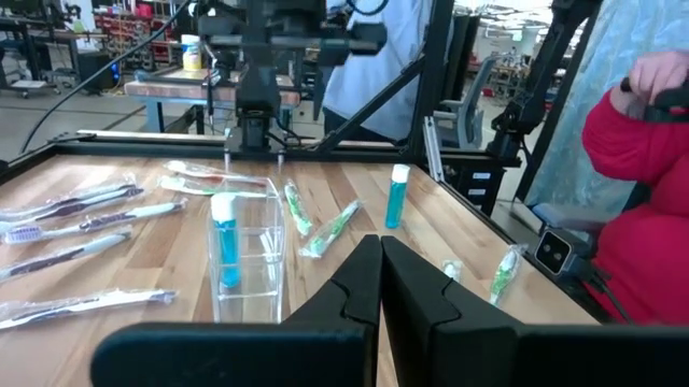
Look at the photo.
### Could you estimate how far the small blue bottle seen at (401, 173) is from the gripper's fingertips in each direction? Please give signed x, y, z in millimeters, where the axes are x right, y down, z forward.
(71, -53, 412)

